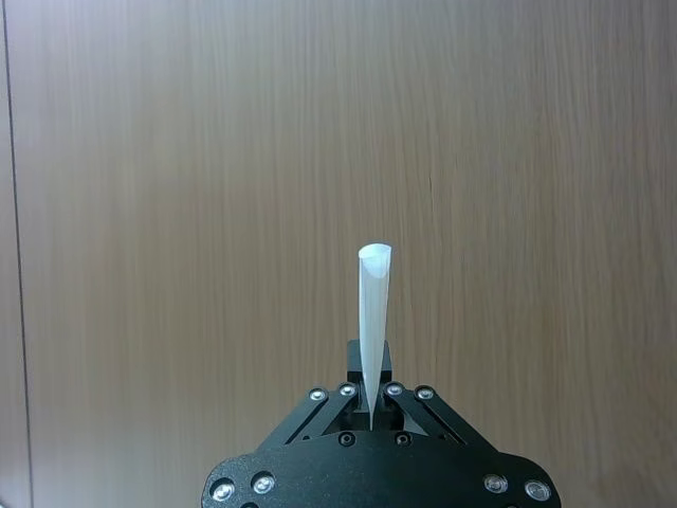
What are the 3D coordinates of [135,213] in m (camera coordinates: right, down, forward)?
(-0.209, -0.042, 0.424)

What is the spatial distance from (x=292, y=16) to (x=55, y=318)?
0.483 metres

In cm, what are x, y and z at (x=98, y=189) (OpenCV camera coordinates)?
(-27.0, -7.2, 46.1)

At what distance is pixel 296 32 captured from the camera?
302mm

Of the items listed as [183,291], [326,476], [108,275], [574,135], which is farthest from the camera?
[108,275]

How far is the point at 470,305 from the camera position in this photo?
24.4cm

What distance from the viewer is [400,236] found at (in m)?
0.266

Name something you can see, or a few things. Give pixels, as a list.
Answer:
- straw (372, 327)

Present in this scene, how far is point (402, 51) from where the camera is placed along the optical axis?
258mm

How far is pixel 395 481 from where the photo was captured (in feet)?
0.361

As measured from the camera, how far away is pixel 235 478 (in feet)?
0.355

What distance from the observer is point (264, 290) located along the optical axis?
1.088ft

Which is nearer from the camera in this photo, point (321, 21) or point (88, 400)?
point (321, 21)

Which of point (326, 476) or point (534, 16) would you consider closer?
point (326, 476)

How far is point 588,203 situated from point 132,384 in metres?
0.454

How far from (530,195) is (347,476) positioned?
17.6cm

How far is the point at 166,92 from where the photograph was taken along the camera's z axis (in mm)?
387

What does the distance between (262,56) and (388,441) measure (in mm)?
298
